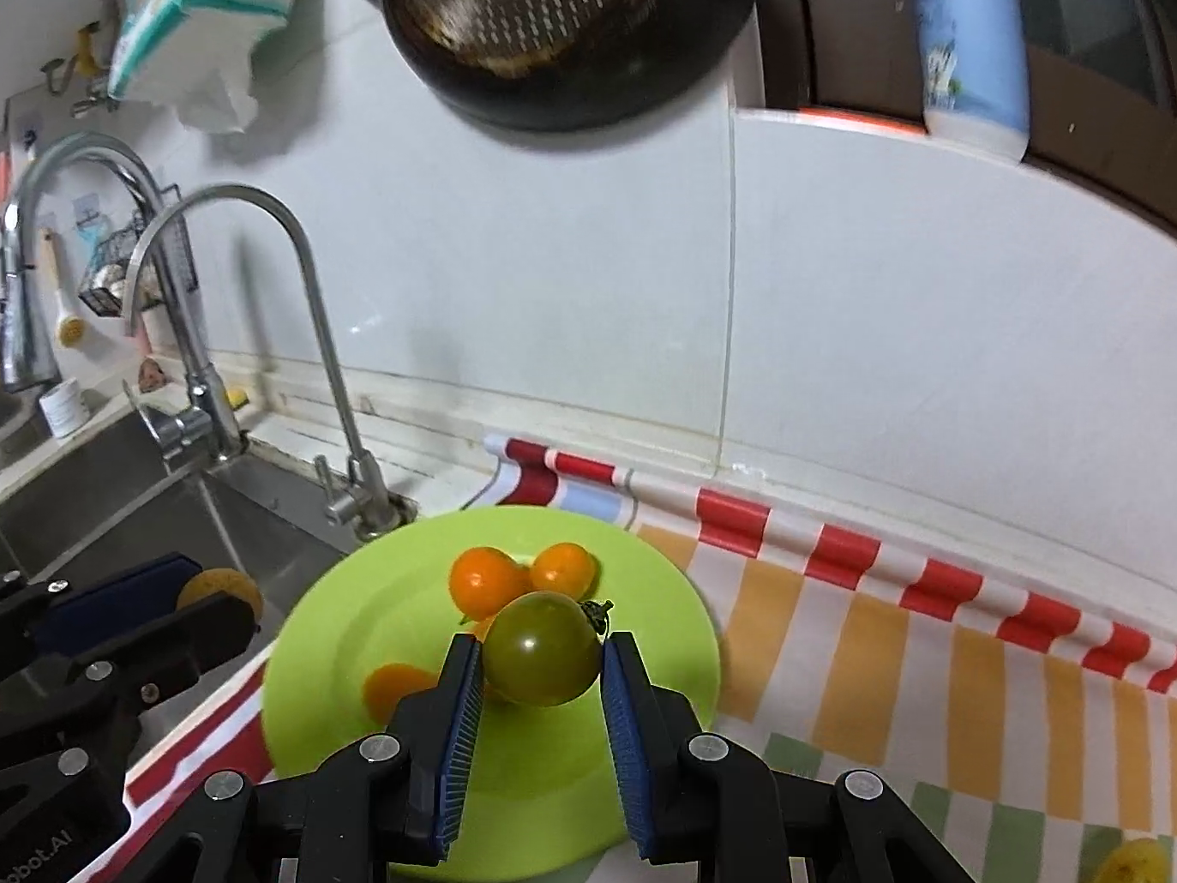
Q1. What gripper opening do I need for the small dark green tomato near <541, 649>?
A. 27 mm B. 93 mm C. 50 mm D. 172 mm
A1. A

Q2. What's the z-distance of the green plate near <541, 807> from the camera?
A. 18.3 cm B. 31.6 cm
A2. A

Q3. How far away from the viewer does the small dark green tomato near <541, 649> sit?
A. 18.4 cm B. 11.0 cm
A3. B

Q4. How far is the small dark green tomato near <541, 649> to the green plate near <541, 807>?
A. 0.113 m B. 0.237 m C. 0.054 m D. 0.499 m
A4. A

